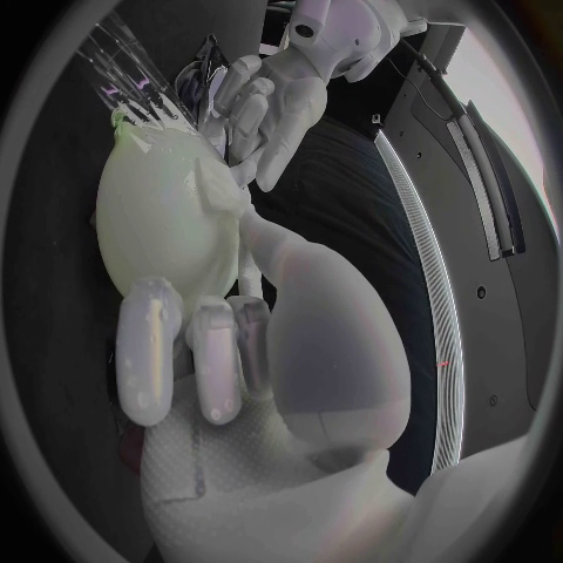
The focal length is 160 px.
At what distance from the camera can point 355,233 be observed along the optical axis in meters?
0.975

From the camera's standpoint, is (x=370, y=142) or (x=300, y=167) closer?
(x=300, y=167)

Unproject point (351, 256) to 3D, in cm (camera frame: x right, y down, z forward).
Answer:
(45.6, -12.4, 90.6)

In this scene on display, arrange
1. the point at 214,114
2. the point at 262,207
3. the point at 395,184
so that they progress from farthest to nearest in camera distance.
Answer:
1. the point at 395,184
2. the point at 262,207
3. the point at 214,114

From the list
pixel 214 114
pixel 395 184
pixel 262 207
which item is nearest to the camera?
pixel 214 114

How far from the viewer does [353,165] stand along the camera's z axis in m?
1.310

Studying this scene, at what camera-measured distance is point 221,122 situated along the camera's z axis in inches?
10.91

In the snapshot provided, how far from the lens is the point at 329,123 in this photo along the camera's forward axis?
1573 mm

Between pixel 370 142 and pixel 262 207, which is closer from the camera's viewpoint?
pixel 262 207

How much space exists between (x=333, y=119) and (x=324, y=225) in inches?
72.35

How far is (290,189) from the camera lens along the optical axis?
0.942 meters

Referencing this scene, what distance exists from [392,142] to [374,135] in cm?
47.6

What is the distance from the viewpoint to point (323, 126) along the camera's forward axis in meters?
1.489

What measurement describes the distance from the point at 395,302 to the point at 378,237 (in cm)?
40.8

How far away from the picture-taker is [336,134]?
4.923 ft

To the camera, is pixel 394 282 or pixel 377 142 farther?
pixel 377 142

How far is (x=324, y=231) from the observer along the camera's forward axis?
90.2 cm

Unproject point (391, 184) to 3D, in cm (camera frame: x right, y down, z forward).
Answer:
(137.4, -93.4, 147.8)

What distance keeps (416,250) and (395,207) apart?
0.421 meters

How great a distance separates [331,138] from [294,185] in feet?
3.226

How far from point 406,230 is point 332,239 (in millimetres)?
1037

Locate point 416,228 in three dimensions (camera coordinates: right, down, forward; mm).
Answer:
(1429, -436, 1206)

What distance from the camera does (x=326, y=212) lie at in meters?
0.957
